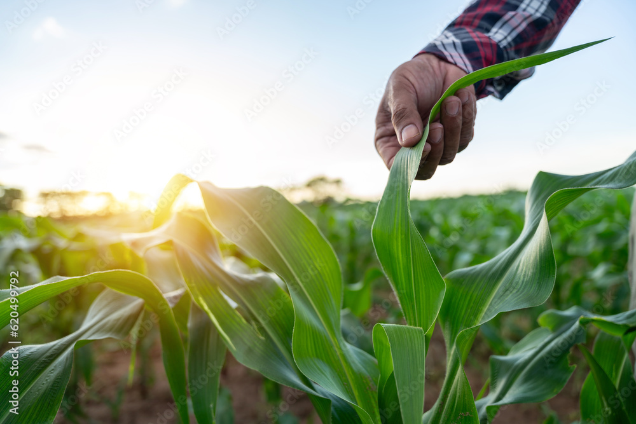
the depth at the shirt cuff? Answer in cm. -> 46.5 cm
